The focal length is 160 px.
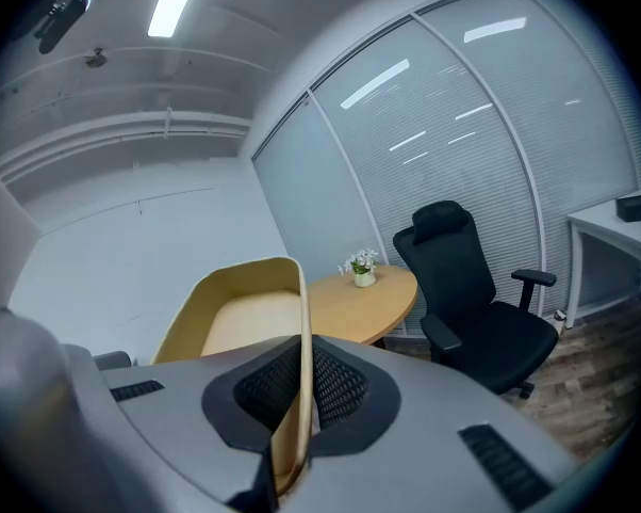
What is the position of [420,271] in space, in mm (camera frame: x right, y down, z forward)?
(466, 71, 691)

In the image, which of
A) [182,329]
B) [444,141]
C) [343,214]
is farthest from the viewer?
[343,214]

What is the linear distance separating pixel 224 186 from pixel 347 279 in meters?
1.483

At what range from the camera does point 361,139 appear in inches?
33.81

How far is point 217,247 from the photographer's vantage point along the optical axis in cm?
126.0

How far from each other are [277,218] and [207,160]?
3.316 feet

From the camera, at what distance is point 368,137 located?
830mm

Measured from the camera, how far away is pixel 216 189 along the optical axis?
1340mm

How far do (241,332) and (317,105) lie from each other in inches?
54.66

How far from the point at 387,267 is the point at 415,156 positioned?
0.651m

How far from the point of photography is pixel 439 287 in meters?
0.656

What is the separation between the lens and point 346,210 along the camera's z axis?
1103 mm

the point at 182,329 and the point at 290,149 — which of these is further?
the point at 290,149

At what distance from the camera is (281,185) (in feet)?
4.398

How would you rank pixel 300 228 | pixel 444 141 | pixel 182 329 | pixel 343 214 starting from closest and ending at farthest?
pixel 182 329 < pixel 444 141 < pixel 343 214 < pixel 300 228

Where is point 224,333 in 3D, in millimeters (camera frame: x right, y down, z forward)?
(-90, 73, 130)

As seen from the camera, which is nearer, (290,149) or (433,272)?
(433,272)

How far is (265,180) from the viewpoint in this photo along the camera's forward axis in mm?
1430

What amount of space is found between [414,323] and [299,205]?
51.41 inches

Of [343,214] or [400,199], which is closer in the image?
[400,199]

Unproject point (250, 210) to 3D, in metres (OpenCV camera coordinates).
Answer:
(-0.714, -0.471, 1.533)

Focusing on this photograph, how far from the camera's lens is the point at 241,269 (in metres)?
0.140

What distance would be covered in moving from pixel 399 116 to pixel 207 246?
5.480 feet
